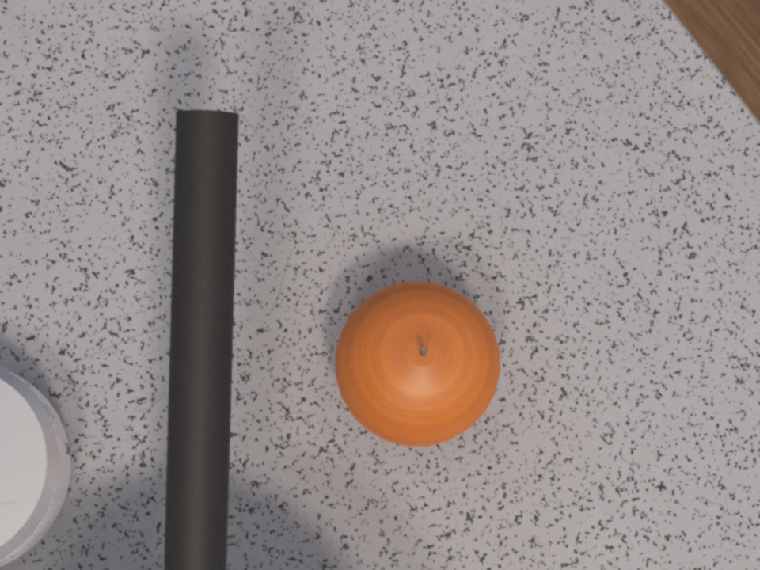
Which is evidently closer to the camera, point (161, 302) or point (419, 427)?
point (419, 427)

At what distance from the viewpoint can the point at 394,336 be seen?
53.6 cm

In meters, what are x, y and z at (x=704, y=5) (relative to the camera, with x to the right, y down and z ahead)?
(0.303, -0.261, 1.315)

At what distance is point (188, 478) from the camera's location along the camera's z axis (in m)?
0.481

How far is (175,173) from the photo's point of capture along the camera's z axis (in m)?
0.487

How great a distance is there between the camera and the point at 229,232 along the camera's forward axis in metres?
0.486

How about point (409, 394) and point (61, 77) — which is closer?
point (409, 394)

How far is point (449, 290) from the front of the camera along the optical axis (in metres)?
0.555

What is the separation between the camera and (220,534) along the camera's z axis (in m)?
0.486

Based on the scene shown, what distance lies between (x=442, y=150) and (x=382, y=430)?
0.442ft

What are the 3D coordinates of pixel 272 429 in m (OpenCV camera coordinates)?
(-0.045, 0.060, 0.587)

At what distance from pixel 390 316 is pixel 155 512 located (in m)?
0.132

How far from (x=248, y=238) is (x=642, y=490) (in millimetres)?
198

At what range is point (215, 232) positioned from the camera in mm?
482

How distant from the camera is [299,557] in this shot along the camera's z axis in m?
0.578

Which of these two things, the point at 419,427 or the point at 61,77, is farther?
the point at 61,77

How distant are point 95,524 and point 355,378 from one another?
12.9cm

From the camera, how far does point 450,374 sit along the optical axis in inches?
21.03

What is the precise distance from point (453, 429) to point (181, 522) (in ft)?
0.389

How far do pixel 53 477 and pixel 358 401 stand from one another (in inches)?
4.83

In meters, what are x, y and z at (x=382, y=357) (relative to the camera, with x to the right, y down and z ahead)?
(0.001, 0.028, 0.535)
